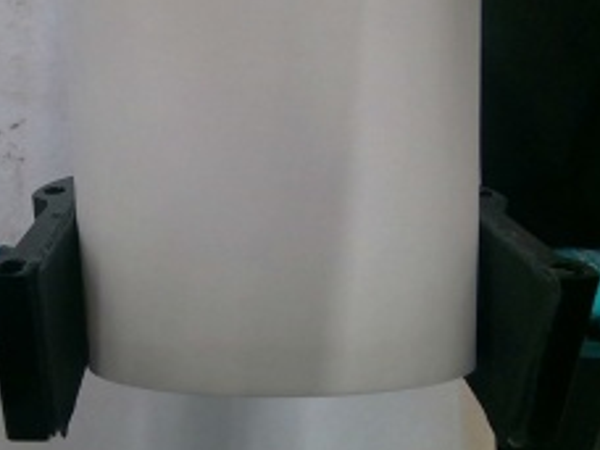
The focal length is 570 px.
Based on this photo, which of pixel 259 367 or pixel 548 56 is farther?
pixel 548 56

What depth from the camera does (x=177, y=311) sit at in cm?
7.3

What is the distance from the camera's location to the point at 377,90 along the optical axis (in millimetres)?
74

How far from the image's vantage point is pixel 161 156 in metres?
0.071

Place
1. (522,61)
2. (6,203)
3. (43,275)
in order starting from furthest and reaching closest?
(522,61)
(6,203)
(43,275)

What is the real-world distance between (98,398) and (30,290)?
11.6 cm

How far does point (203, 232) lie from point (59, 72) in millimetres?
136

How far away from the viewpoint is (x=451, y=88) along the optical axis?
0.080m

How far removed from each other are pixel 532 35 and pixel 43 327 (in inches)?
11.87

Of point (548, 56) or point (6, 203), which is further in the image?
point (548, 56)

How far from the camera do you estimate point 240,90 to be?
0.229ft

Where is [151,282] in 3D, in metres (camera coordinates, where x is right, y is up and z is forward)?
(-0.020, -0.008, 0.073)

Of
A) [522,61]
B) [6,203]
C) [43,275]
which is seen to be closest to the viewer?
[43,275]

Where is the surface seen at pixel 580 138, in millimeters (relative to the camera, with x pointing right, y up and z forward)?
(140, 44, 313)

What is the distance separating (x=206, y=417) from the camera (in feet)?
0.570

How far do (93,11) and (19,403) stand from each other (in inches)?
2.08

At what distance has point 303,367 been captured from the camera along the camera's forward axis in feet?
0.242

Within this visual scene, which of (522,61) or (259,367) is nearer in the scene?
(259,367)

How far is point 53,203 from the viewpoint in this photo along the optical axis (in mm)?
88

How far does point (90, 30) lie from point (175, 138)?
0.065ft

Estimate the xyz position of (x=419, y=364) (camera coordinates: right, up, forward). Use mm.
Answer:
(15, -18, 80)

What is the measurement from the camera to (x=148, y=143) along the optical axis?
0.233ft
